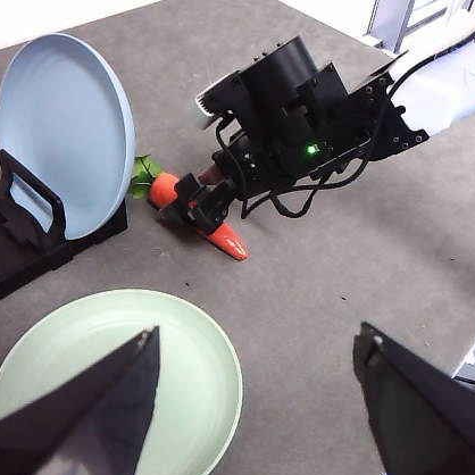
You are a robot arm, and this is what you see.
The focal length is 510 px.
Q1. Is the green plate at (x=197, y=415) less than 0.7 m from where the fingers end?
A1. Yes.

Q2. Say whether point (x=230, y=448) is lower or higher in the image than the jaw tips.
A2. Lower.

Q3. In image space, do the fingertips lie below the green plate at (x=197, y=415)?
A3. No.

